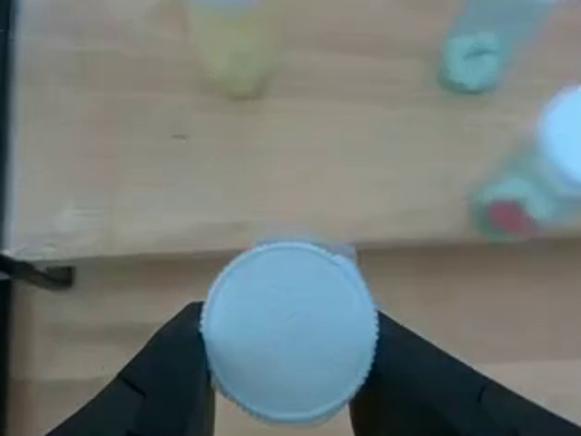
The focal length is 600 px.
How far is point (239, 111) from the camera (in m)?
0.216
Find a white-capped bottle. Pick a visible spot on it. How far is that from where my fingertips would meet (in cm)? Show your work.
Where the fingertips would meet: pixel (282, 339), depth ≈ 11.0 cm
White-capped bottle: pixel (289, 335), depth ≈ 8.8 cm
Forward = object depth - fingertip depth = 8.8 - 11.0 = -2.2 cm
Right of the fingertips ≈ -0.1 cm
Down from the fingertips ≈ -0.4 cm
Straight-line distance = √(forward² + right² + down²) = √((-2.2)² + (-0.1)² + (-0.4)²) = 2.2 cm
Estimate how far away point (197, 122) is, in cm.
21.6
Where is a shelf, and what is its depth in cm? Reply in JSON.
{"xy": [184, 174], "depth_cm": 21.1}
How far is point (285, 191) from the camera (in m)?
0.207
